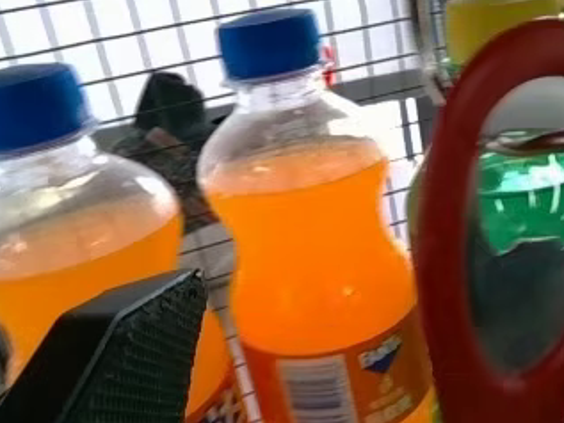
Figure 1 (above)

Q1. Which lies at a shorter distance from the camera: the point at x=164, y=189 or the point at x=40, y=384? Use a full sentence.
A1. Of the point at x=164, y=189 and the point at x=40, y=384, nearest the camera position is the point at x=40, y=384.

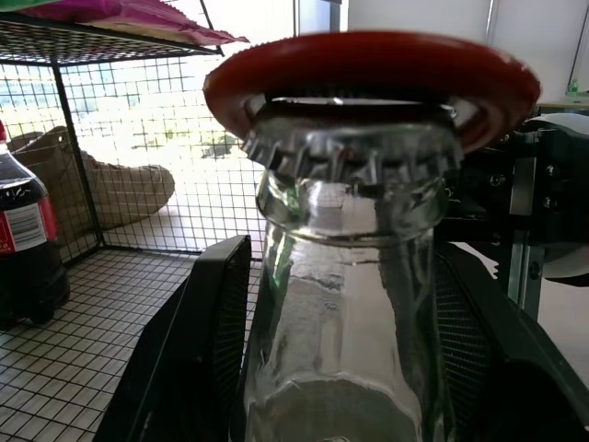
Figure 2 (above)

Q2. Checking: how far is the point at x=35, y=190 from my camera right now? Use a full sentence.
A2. From the viewpoint of this photo, the point at x=35, y=190 is 25.3 centimeters away.

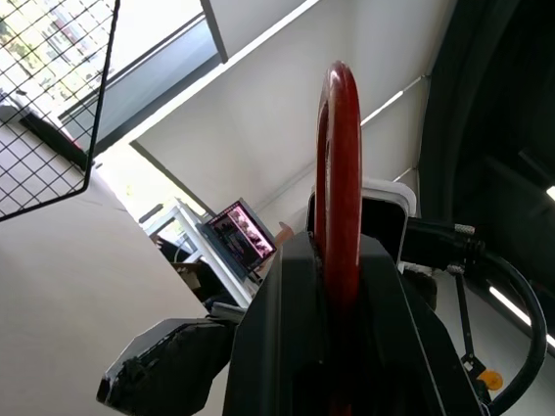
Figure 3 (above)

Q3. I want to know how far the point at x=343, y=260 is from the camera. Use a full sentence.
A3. The picture puts the point at x=343, y=260 at a depth of 6.7 centimeters.

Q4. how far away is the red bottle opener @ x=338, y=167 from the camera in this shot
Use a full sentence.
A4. The red bottle opener @ x=338, y=167 has a depth from the camera of 6.7 centimeters.

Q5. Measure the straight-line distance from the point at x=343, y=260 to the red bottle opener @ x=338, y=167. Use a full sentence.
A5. Measured in 3D, the distance from the point at x=343, y=260 to the red bottle opener @ x=338, y=167 is 1.6 centimeters.

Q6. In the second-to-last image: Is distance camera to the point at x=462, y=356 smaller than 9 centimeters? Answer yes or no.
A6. Yes.

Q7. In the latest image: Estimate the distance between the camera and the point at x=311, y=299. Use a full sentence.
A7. Along the camera's viewing axis, the point at x=311, y=299 is 6.5 centimeters out.

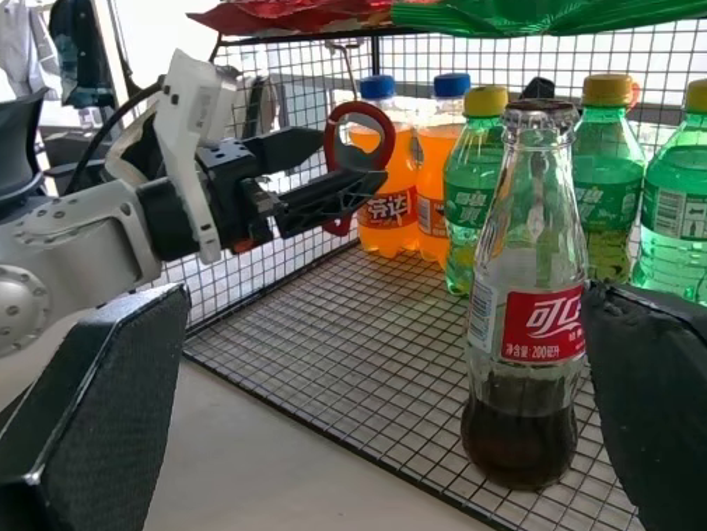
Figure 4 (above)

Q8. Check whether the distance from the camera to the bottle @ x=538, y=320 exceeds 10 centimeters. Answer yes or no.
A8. Yes.

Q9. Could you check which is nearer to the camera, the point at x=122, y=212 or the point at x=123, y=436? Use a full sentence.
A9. The nearer to the camera, of the point at x=122, y=212 and the point at x=123, y=436, is the point at x=123, y=436.

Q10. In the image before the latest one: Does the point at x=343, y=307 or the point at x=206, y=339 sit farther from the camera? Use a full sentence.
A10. Checking the point at x=343, y=307 against the point at x=206, y=339, the farther from the camera turns out to be the point at x=206, y=339.

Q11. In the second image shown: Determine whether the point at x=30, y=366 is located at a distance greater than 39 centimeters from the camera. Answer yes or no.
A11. No.

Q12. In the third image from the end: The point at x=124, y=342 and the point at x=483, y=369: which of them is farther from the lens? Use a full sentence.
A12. For the point at x=124, y=342 versus the point at x=483, y=369, the deeper object is the point at x=124, y=342.

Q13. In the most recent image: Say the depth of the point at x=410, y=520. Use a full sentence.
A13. The z-distance from the camera to the point at x=410, y=520 is 26.1 centimeters.

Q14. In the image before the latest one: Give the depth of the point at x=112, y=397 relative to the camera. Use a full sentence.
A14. From the look of it, the point at x=112, y=397 is 9.7 centimeters from the camera.

